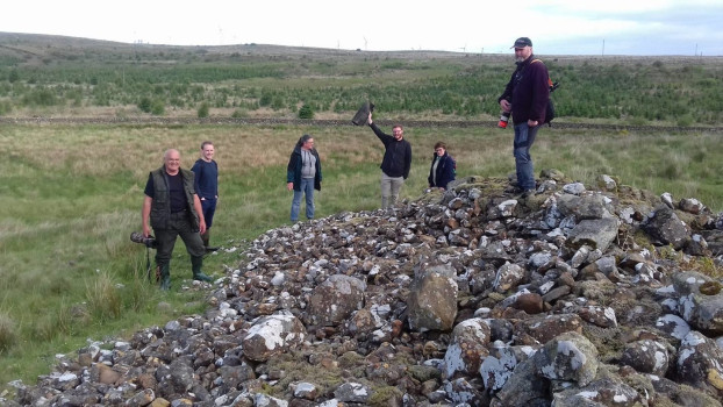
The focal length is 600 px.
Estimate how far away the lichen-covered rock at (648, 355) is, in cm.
386.3
